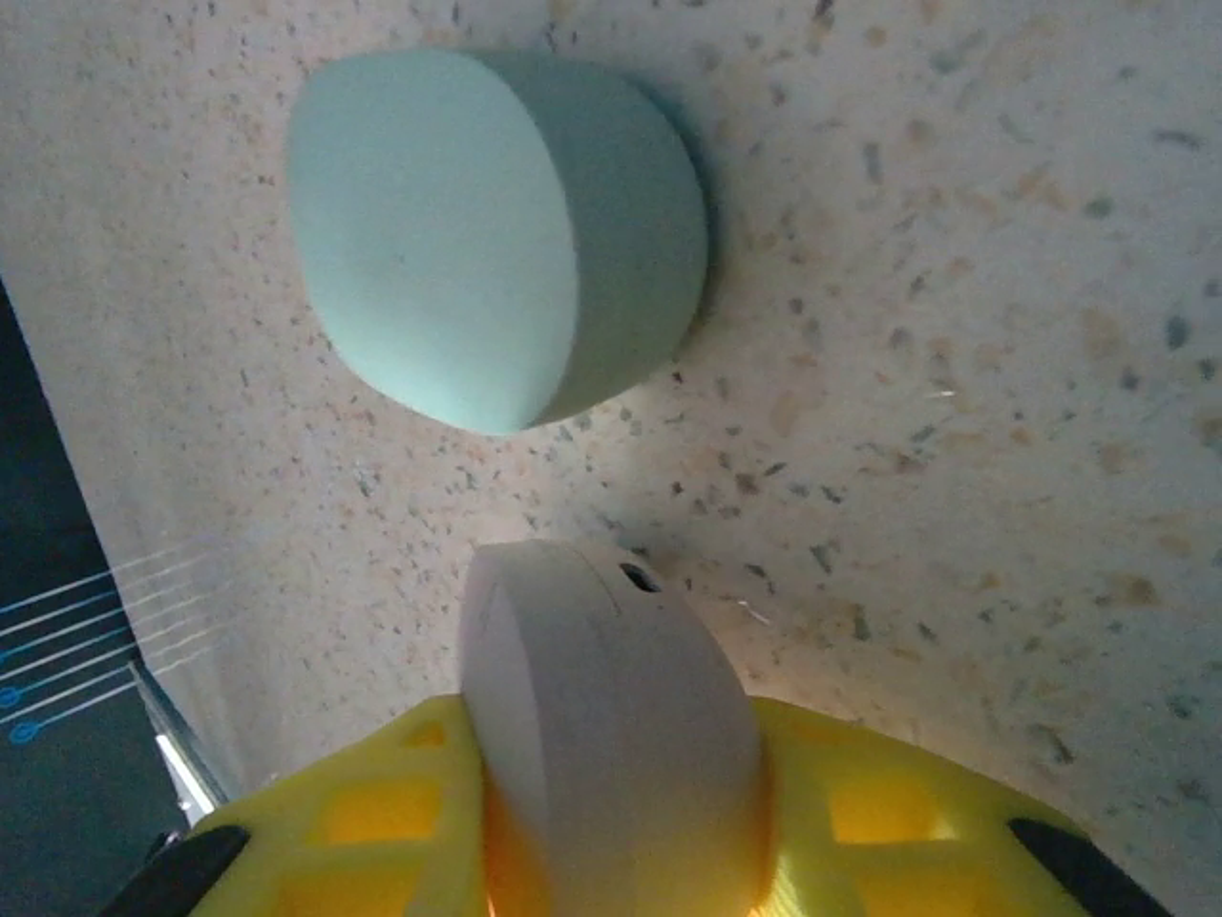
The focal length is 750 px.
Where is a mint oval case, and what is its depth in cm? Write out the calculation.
Position in the image: (497, 230)
Endpoints: (498, 52), (498, 434)
Size in the image = 434 - 52 = 382 px
Physical size ≈ 3.7 cm
Distance from the camera = focal length * physical size / size in the image = 750 * 3.7 / 382 = 7.3 cm
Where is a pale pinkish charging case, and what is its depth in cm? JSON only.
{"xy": [611, 763], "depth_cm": 6.7}
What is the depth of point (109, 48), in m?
0.203
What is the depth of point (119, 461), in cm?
38.7
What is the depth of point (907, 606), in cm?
8.2
